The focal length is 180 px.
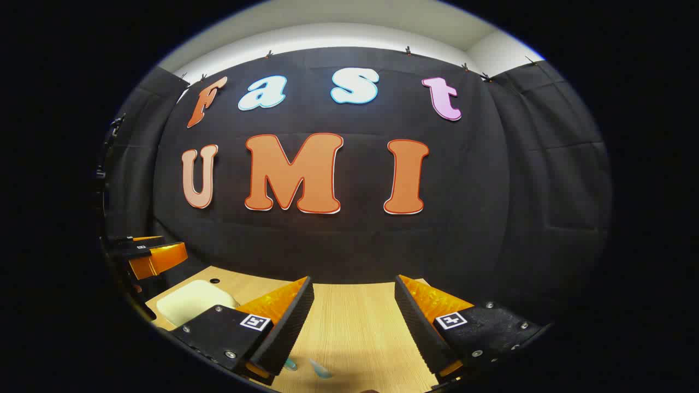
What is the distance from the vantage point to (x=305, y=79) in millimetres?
533

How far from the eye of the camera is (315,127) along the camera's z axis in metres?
0.56

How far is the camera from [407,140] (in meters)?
0.59

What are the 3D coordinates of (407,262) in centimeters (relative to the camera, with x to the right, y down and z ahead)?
(24.3, 28.5, 67.6)

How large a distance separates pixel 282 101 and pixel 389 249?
31.00 inches

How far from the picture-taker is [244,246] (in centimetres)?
63.3

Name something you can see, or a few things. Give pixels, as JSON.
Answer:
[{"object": "cream suitcase", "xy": [190, 299]}]

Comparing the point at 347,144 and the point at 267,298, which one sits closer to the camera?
the point at 267,298

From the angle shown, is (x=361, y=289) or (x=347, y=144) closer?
(x=347, y=144)

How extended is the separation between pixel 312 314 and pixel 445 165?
31.26 inches

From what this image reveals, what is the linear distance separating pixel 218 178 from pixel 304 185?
39.1 centimetres

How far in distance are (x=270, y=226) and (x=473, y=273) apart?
39.63 inches

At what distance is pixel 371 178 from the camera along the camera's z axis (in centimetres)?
60.4

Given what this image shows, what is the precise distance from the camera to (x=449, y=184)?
0.63 meters

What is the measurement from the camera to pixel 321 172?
1.917 feet

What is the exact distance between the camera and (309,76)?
531 mm

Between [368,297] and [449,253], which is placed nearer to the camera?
[368,297]

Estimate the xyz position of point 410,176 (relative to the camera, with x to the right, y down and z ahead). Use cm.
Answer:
(22.6, -10.7, 61.3)
